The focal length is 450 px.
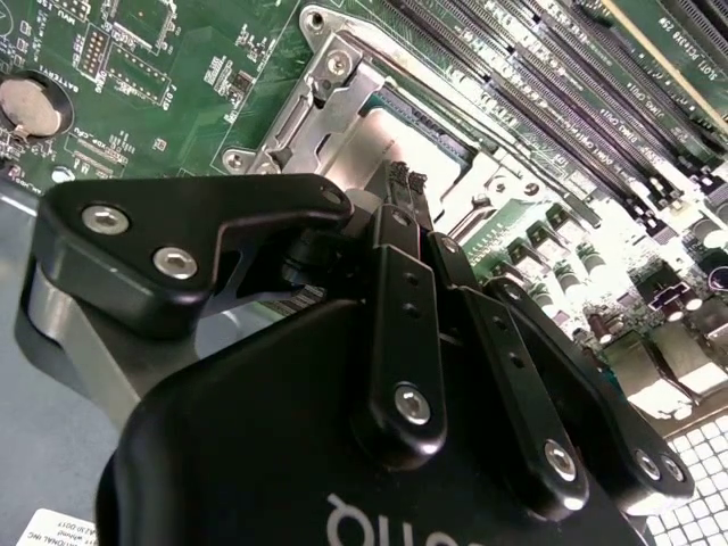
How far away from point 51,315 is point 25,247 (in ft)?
0.396

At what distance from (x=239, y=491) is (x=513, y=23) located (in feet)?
0.469

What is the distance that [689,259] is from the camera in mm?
185

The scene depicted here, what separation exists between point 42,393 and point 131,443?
113 millimetres

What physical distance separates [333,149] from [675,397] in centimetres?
17.7

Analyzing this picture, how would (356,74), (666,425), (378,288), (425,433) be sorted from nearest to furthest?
(425,433)
(378,288)
(356,74)
(666,425)

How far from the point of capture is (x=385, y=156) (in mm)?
157

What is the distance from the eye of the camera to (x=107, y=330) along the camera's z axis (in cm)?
7.2

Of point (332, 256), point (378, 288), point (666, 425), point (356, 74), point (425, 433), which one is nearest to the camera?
point (425, 433)

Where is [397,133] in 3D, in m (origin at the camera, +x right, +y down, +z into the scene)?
(0.012, -0.046, 0.152)

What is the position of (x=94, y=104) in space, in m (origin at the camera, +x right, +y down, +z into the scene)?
(-0.095, -0.060, 0.159)

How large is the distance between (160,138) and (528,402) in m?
0.152

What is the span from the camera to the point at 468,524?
0.064 m

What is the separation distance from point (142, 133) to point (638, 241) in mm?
197

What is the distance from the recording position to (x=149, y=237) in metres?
0.076

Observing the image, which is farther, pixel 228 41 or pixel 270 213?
pixel 228 41

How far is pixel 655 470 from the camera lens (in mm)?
89

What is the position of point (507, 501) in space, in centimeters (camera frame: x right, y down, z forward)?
(2.3, 3.6, 7.1)

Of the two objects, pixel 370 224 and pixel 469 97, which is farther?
pixel 469 97

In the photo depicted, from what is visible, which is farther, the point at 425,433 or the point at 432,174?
the point at 432,174

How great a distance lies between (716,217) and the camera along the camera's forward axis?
17.1cm

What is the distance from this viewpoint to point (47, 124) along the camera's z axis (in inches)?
6.22

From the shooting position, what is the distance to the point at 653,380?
18.8 centimetres
